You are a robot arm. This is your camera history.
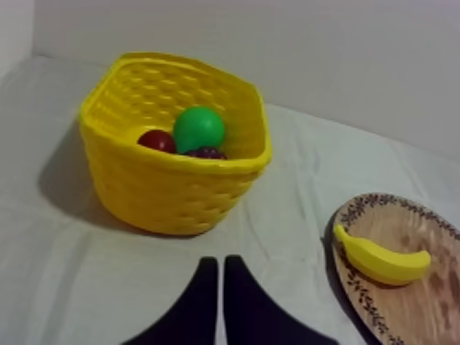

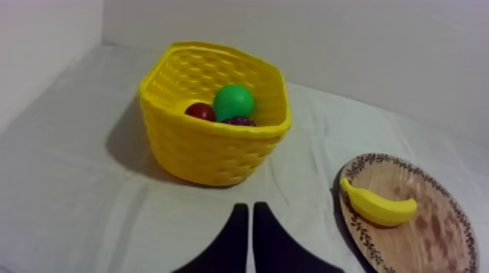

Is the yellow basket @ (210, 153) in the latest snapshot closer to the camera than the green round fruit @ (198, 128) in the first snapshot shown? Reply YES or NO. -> YES
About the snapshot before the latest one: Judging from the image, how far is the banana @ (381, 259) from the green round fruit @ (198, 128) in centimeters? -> 26.0 cm
